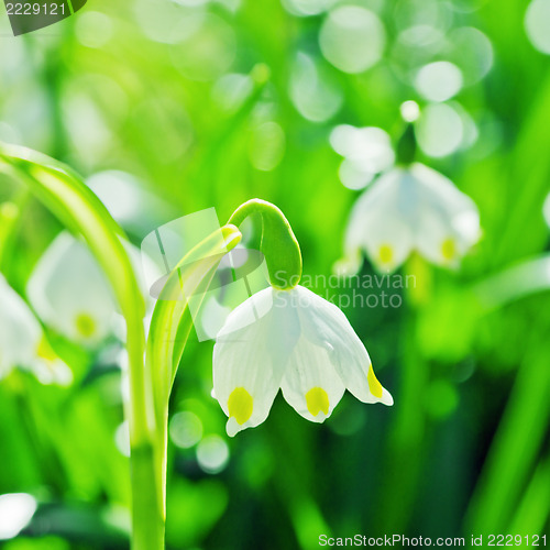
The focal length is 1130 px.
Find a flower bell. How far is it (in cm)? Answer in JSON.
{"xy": [288, 344], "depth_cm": 15.7}
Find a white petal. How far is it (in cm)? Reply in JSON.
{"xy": [253, 358], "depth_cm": 15.7}
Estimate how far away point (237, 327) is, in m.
0.159
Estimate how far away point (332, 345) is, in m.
0.158
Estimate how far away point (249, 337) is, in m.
0.158
